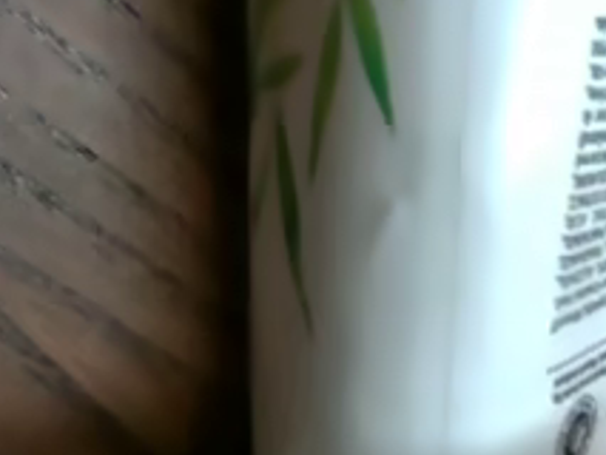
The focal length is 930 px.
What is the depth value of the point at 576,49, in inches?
2.8
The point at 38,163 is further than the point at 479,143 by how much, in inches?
1.2
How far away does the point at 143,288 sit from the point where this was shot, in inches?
4.3
